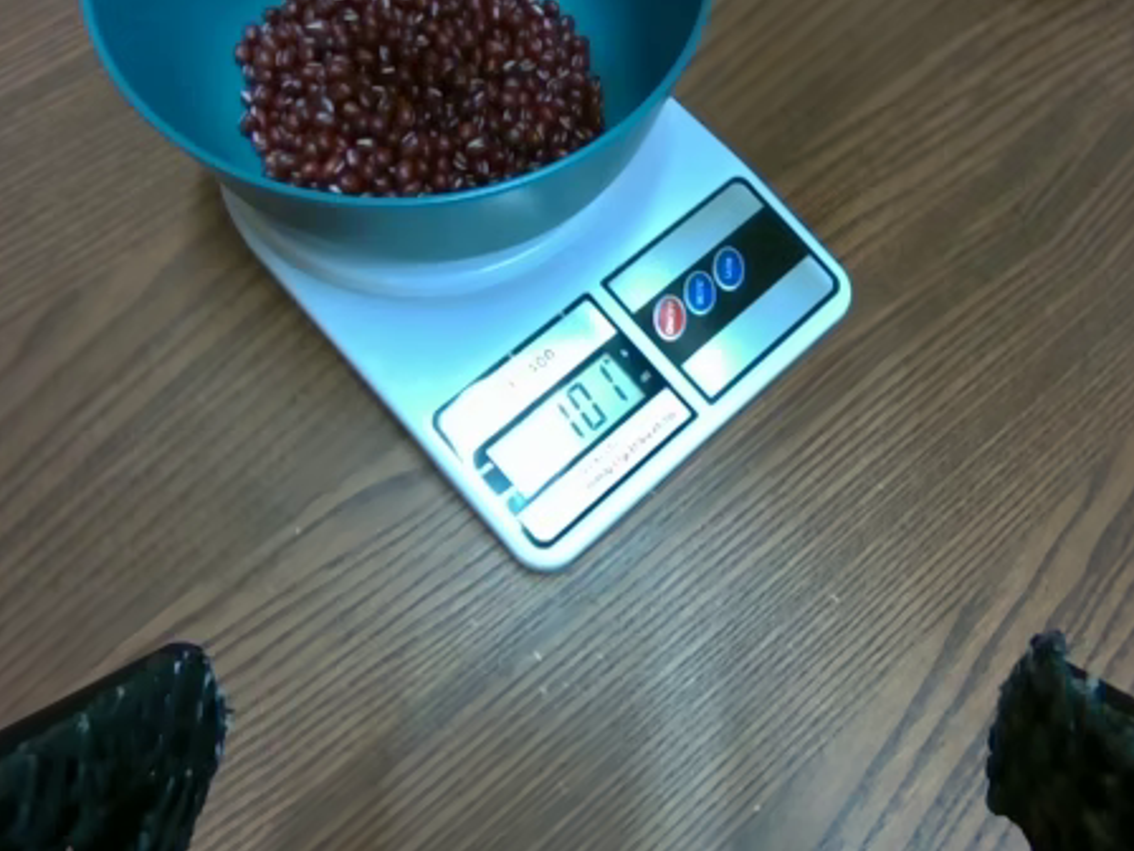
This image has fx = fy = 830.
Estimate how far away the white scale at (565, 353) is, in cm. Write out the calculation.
Real size: about 14.8 cm
Edge pixels: (381, 394), (694, 121)
Size in the image = sqrt((694 - 381)^2 + (394 - 121)^2) = 415 px
Depth = focal length * real size / size in the image = 830 * 14.8 / 415 = 29.6 cm
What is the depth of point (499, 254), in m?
0.25
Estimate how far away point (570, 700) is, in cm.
25.4
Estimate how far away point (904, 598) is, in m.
0.27
